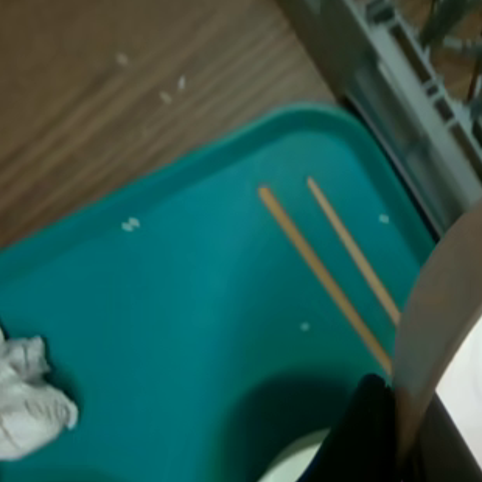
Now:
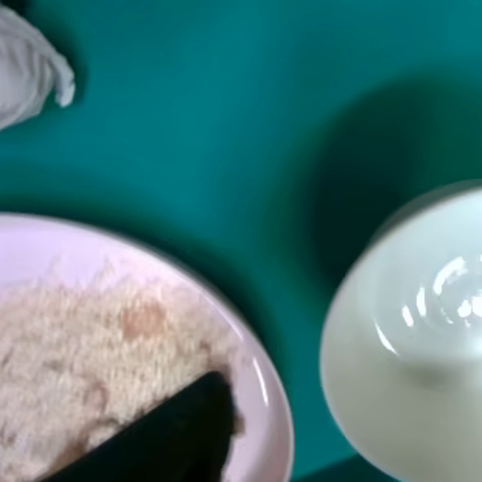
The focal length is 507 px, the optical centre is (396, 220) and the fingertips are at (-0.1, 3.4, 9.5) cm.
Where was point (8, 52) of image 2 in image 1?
[46, 409]
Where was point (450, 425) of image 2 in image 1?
out of view
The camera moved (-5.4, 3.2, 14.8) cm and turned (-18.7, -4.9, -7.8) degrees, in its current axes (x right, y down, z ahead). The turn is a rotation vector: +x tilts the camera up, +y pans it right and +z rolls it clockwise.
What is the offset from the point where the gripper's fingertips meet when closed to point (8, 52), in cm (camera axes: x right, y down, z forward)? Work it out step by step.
In image 1: (46, 409)
Lens distortion: small
With the camera's turn undone = (46, 409) rotated by (18.7, 4.9, 7.8) degrees = (112, 190)
Disparity in y = 190 - 52 = 138 px
Pixels from centre = 190 - 220 = -30 px
Depth = (focal length * move down - pixels from centre * move ahead) / disparity = (507 * 3.2 - (-30) * 14.8) / 138 = (1622.4 - (-444)) / 138 = 2066.4 / 138 = 15.0 cm
Right of the camera ≈ -11.7 cm
Down from the camera ≈ -5.0 cm
Offset = (right, down, depth) - fingertips = (-11.7, -5.0, 15.0) - (-0.1, 3.4, 9.5) = (-11.6, -8.4, 5.5) cm
Would the fingertips close on that exact spot? no
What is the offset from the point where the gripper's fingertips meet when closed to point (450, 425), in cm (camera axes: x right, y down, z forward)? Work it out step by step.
In image 1: out of view, so can't triangulate
Estimated depth ≈ 19.3 cm
Right of the camera = (x - centre x) * depth / focal length = (450 - 396) * 19.3 / 507 = 2.1 cm
Down from the camera = (y - centre y) * depth / focal length = (425 - 220) * 19.3 / 507 = 7.8 cm
Offset = (right, down, depth) - fingertips = (2.1, 7.8, 19.3) - (-0.1, 3.4, 9.5) = (2.2, 4.4, 9.8) cm
Would the fingertips close on that exact spot? no
